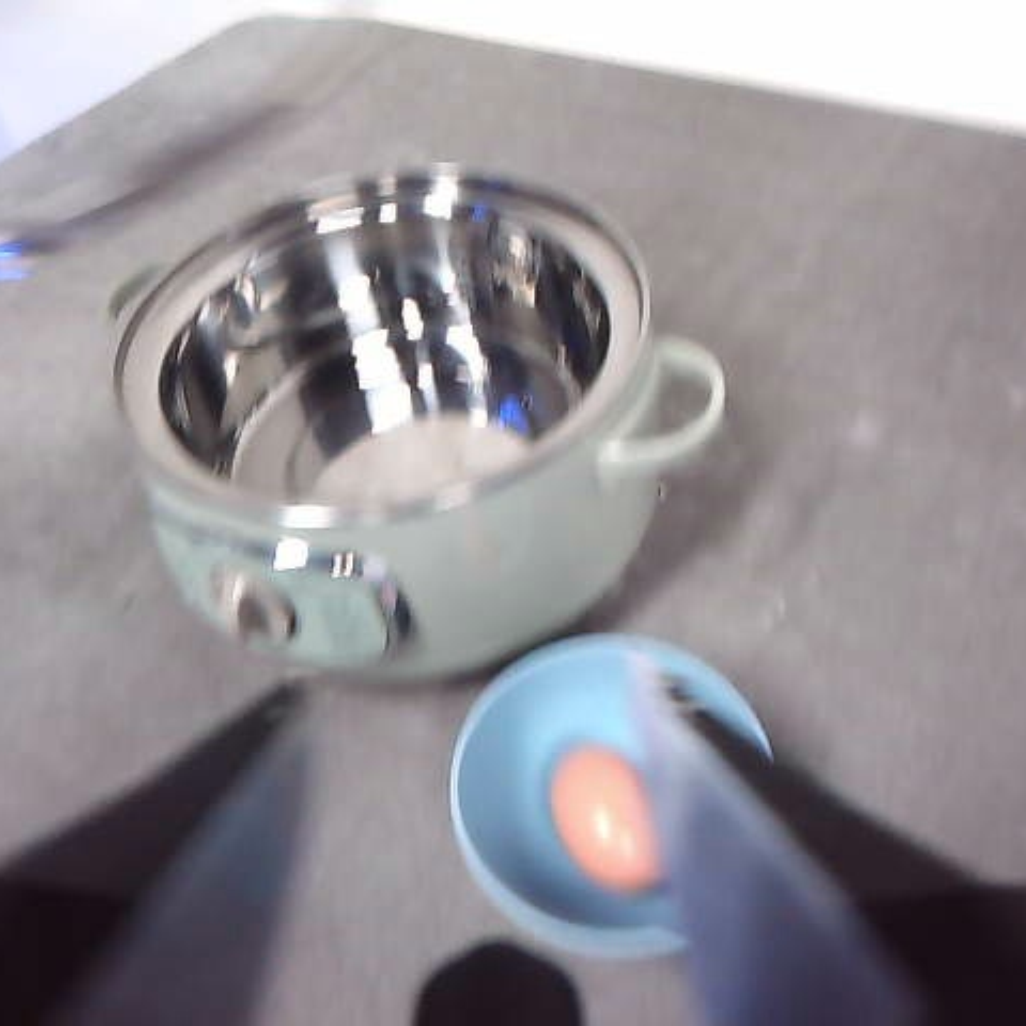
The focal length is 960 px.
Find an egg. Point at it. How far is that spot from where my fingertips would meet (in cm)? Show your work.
Where the fingertips would meet: pixel (482, 695), depth ~ 13.4 cm
Egg: pixel (601, 811), depth ~ 36.8 cm
Ahead = object depth - fingertip depth = 36.8 - 13.4 = 23.4 cm
Right of the fingertips ~ 4.5 cm
Down from the fingertips ~ 8.9 cm
Total distance = sqrt(ahead**2 + right**2 + down**2) = sqrt(23.4**2 + 4.5**2 + 8.9**2) = 25.4 cm
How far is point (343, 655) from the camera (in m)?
0.397
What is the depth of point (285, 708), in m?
0.114
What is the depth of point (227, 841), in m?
0.091
